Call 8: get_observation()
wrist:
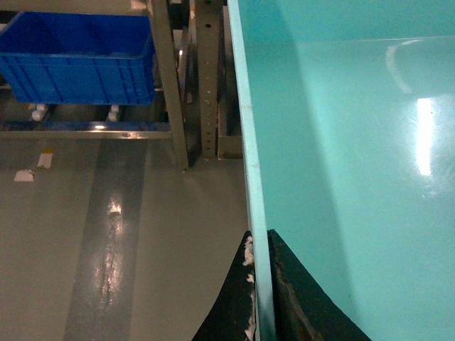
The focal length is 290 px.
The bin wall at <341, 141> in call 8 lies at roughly 0.189 meters from the camera.
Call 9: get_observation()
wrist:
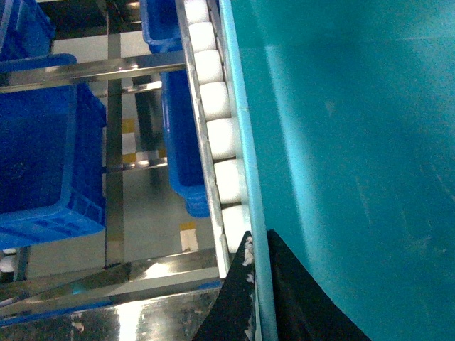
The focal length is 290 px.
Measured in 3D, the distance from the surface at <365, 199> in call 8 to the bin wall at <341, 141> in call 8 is 0.041 meters.
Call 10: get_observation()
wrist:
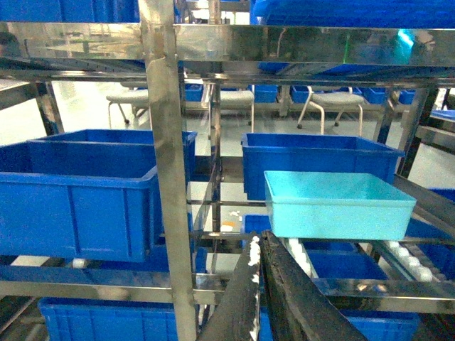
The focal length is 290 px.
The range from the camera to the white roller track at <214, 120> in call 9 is 0.224 meters.
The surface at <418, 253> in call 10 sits 0.700 meters from the camera.
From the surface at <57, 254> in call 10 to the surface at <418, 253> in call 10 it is 0.809 meters.
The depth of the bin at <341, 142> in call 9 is 0.199 meters.
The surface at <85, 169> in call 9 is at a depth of 0.531 meters.
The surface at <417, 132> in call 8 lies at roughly 0.193 meters from the camera.
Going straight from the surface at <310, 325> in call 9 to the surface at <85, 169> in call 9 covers 0.555 meters.
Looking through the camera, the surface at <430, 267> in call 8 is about 0.162 meters away.
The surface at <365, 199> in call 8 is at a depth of 0.176 meters.
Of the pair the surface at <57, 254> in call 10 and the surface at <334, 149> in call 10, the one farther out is the surface at <334, 149> in call 10.
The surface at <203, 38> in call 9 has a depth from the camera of 0.276 meters.
